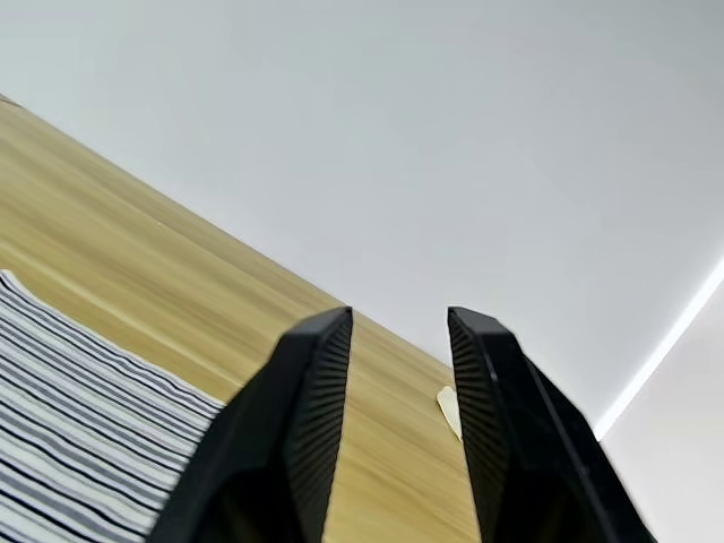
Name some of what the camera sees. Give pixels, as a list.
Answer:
- small pale scrap (449, 411)

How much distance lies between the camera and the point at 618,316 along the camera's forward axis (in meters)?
0.75

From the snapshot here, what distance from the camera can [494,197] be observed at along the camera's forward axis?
2.252 ft

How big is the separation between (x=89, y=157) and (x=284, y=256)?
1.291 feet

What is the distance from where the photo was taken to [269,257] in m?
0.71

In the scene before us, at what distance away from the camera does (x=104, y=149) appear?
0.66 m

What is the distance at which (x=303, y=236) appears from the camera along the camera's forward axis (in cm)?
69.9

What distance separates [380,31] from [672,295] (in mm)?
808

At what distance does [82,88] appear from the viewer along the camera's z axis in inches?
24.94

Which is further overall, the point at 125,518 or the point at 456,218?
the point at 456,218

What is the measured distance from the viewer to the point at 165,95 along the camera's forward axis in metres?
0.64

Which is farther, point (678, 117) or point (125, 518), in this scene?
point (678, 117)

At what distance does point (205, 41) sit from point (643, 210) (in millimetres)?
901

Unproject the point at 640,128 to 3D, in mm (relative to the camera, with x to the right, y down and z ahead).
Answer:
(526, -310, 651)

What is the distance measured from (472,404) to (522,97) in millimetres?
742

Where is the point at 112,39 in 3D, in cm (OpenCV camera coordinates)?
(-45.9, -45.9, 61.6)

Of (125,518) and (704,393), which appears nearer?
(125,518)

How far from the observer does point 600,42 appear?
2.027 feet
